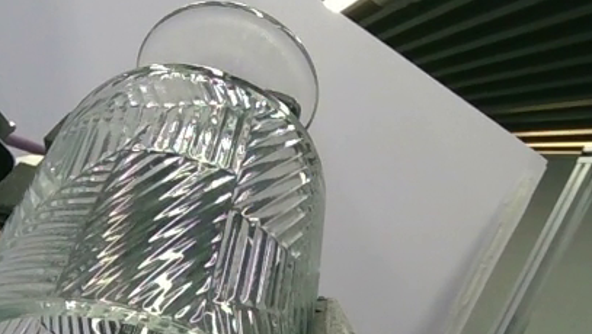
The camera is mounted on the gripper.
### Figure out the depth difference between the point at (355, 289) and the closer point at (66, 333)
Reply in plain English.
The offset in depth of the point at (355, 289) relative to the point at (66, 333) is 75.9 cm.

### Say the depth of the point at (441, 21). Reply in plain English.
The distance from the camera to the point at (441, 21) comes out to 348.0 cm.

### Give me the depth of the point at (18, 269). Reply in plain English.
The camera is separated from the point at (18, 269) by 11.2 cm.

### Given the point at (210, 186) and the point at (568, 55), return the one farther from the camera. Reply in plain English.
As for the point at (210, 186) and the point at (568, 55), the farther away is the point at (568, 55).

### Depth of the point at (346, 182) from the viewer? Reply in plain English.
From where the picture was taken, the point at (346, 182) is about 89.7 cm away.

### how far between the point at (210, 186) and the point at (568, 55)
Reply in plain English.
The segment joining the point at (210, 186) and the point at (568, 55) has a length of 344.5 cm.

